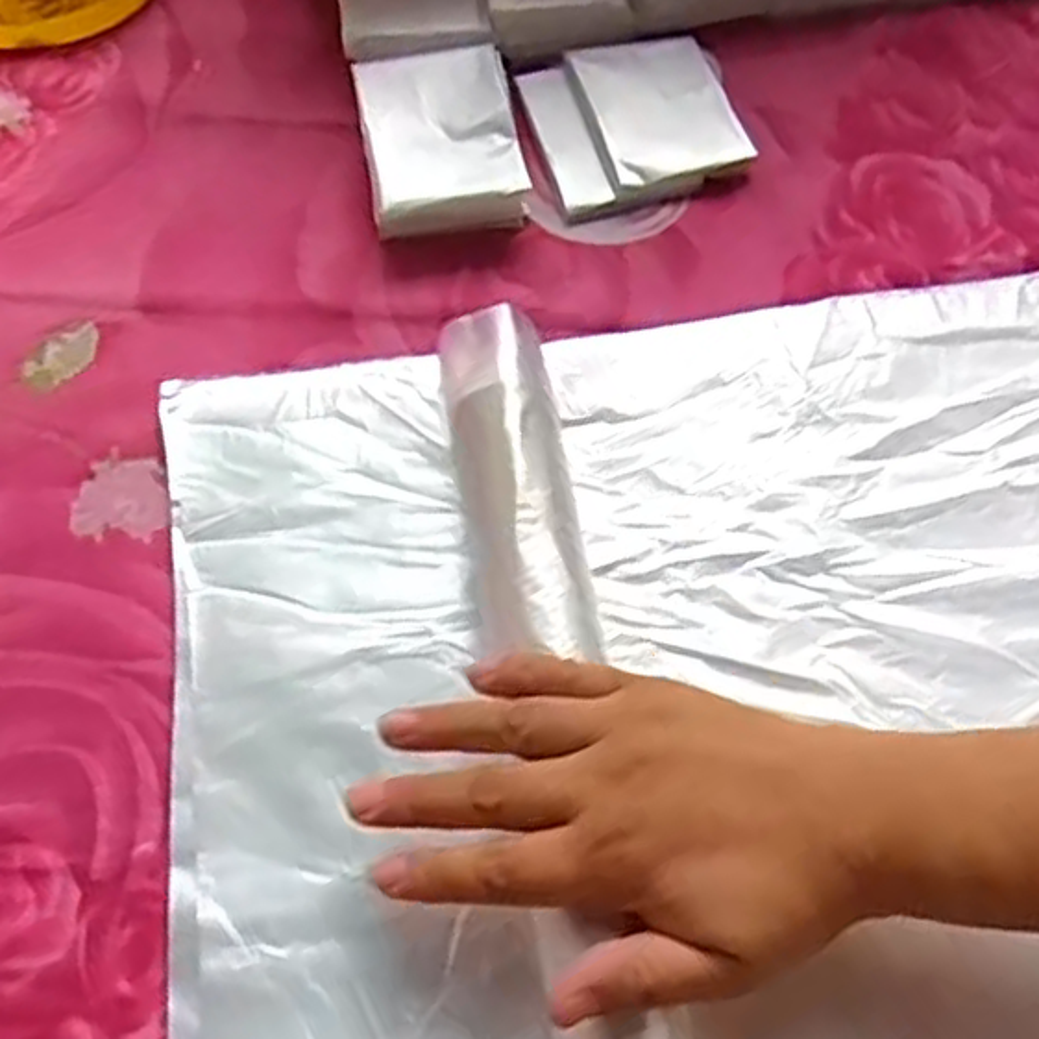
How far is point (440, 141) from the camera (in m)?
0.47
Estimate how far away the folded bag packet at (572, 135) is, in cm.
48.8
